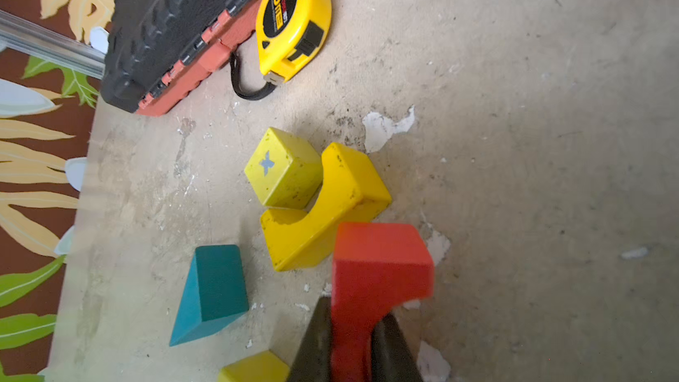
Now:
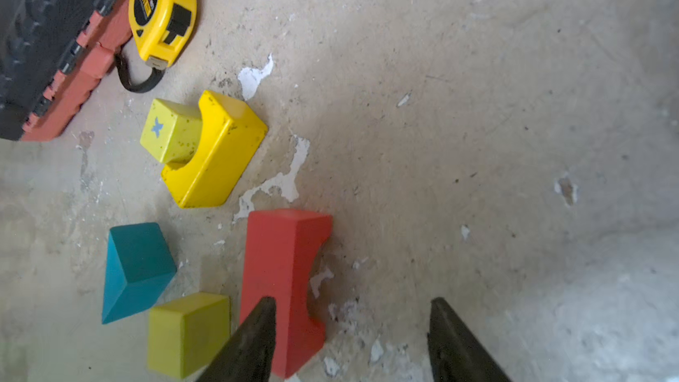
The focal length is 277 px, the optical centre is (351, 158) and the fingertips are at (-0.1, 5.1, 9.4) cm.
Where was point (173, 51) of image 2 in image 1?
[293, 68]
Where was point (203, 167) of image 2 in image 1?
[312, 237]
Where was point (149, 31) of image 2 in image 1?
[276, 46]
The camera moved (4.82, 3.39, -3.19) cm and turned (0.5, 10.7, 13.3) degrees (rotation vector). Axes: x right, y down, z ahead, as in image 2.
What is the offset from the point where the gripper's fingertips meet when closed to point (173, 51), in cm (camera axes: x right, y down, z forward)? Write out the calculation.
Match in image 1: (293, 68)
Lens distortion: small
Without the rotation = (293, 68) rotated by (-0.5, -10.7, -13.3) degrees = (216, 88)
Parallax in x = 216 − 173 = 43 px
Pixels from centre = 216 − 351 = -135 px
Depth = (focal length × move right − pixels from centre × move ahead) ÷ parallax = (277 × 4.82 − (-135) × (-3.19)) ÷ 43 = (1335.14 − 430.65) ÷ 43 = 904.49 ÷ 43 = 21.0 cm
Right of the camera ≈ -13.5 cm
Down from the camera ≈ -7.6 cm
Offset = (right, down, depth) − fingertips = (-13.5, -7.6, 21.0) − (-0.1, 5.1, 9.4) = (-13.4, -12.7, 11.6) cm
Between the fingers? no
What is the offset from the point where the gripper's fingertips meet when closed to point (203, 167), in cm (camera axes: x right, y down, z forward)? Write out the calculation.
Match in image 1: (312, 237)
Lens distortion: small
Without the rotation = (312, 237) rotated by (-0.5, -10.7, -13.3) degrees = (278, 256)
Parallax in y = 256 − 167 = 89 px
Pixels from centre = 256 − 158 = 98 px
Depth = (focal length × move down − pixels from centre × move ahead) ÷ parallax = (277 × 3.39 − 98 × (-3.19)) ÷ 89 = (939.03 − (-312.62)) ÷ 89 = 1251.65 ÷ 89 = 14.1 cm
Right of the camera = (x − centre x) × depth ÷ focal length = (203 − 351) × 14.1 ÷ 277 = -7.5 cm
Down from the camera = (y − centre y) × depth ÷ focal length = (167 − 158) × 14.1 ÷ 277 = 0.5 cm
Offset = (right, down, depth) − fingertips = (-7.5, 0.5, 14.1) − (-0.1, 5.1, 9.4) = (-7.4, -4.6, 4.7) cm
Between the fingers? no
